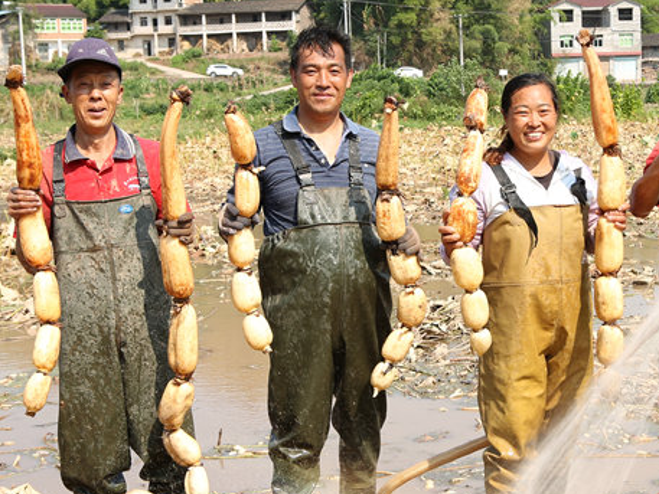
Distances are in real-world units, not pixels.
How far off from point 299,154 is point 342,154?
0.57ft

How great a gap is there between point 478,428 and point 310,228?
2772mm

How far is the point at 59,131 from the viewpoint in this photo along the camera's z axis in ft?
108

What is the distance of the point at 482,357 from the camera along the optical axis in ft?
12.6

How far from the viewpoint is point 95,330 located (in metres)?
4.05

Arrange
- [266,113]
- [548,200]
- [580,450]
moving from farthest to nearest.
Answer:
[266,113], [580,450], [548,200]

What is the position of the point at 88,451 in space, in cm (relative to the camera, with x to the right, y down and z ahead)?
(-95, 82, 408)

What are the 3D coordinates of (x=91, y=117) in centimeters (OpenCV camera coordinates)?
(-92, -50, 405)

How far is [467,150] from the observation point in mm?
3731

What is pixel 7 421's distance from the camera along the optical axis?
23.1 ft

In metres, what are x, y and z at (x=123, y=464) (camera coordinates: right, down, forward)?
(-0.84, 0.89, 4.15)

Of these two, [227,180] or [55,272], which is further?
[227,180]

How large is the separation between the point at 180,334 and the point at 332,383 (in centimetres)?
64

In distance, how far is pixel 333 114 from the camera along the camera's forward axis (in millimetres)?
4016

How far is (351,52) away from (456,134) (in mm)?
25493

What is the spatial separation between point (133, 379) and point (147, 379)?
57 mm

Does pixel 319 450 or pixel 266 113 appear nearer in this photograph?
pixel 319 450

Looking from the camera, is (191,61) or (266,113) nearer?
(266,113)

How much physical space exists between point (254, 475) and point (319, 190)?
7.86 ft

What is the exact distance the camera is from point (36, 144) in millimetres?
3833

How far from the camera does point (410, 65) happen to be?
77513mm

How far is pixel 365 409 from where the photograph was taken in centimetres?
402

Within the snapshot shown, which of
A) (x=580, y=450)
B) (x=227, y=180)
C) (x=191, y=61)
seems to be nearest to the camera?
(x=580, y=450)
